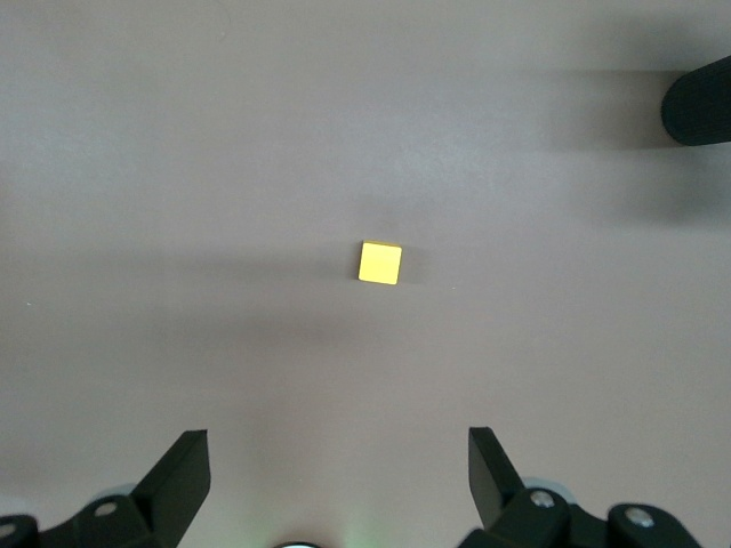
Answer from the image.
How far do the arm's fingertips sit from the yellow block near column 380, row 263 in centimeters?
My estimate: 41.7 cm.
